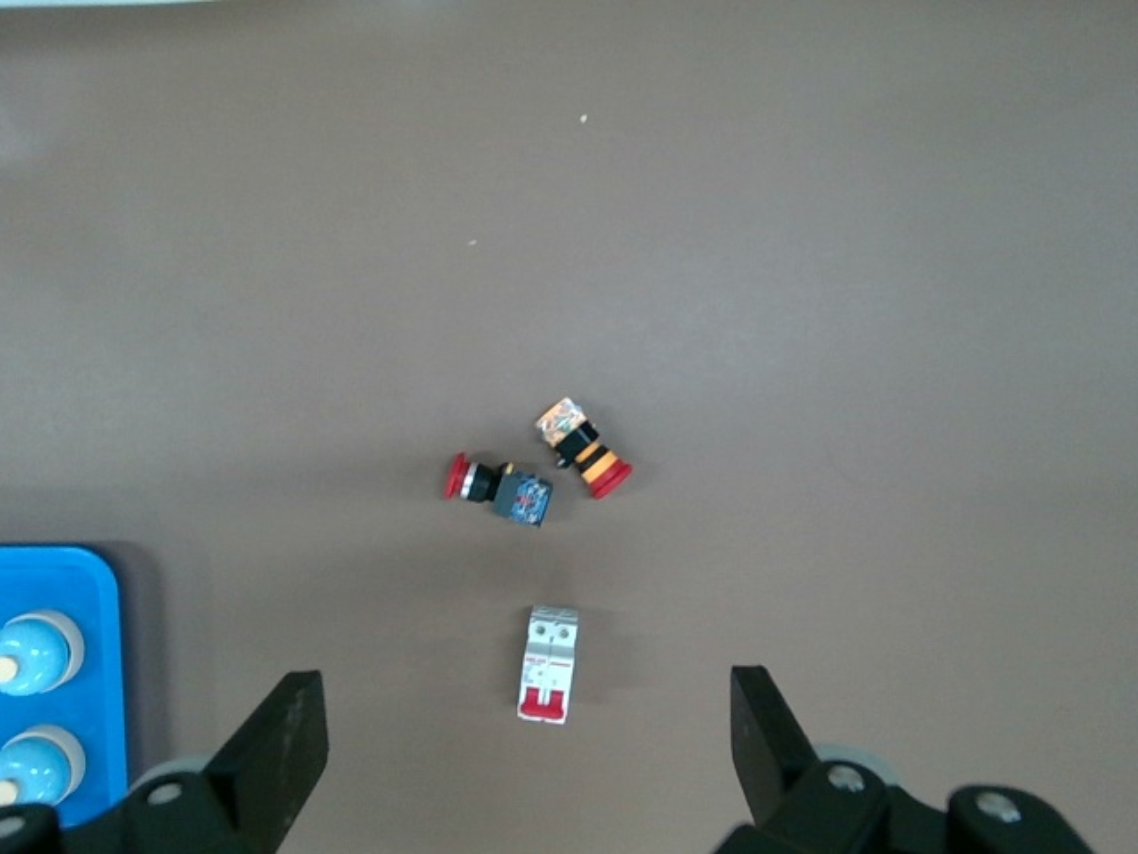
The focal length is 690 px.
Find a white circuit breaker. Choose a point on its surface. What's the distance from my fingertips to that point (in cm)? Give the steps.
Where the fingertips would meet: at (527, 680), depth: about 16.4 cm
White circuit breaker: at (546, 666), depth: about 49.0 cm
Ahead = object depth - fingertip depth = 49.0 - 16.4 = 32.6 cm
Right of the fingertips: about -0.8 cm
Down from the fingertips: about 10.9 cm
Straight-line distance = sqrt(ahead^2 + right^2 + down^2) = sqrt(32.6^2 + (-0.8)^2 + 10.9^2) = 34.4 cm
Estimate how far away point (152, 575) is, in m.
0.56
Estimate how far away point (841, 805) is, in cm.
9.8
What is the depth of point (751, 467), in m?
0.54
